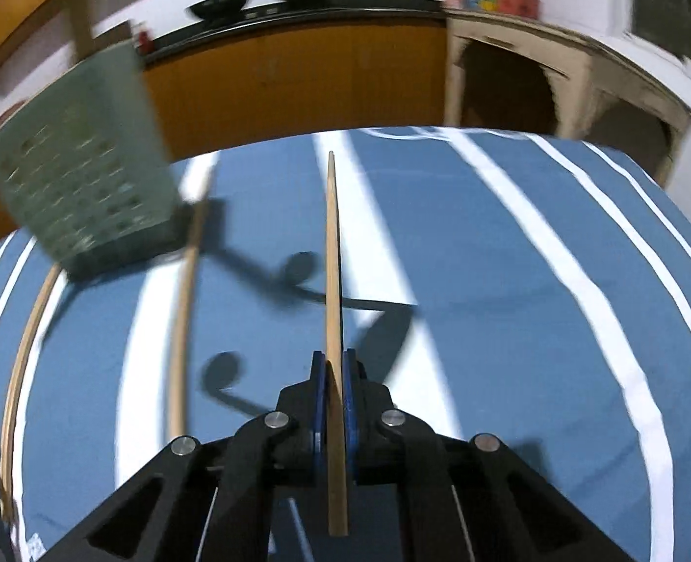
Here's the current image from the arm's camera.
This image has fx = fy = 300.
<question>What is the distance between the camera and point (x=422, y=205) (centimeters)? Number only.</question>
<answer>20.5</answer>
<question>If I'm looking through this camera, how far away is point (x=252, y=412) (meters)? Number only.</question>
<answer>0.119</answer>
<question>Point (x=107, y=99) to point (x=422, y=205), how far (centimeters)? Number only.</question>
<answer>21.1</answer>
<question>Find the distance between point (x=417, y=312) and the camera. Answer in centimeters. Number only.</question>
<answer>15.0</answer>
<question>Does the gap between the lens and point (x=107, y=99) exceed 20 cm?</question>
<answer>No</answer>
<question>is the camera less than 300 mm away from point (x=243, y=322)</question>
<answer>Yes</answer>
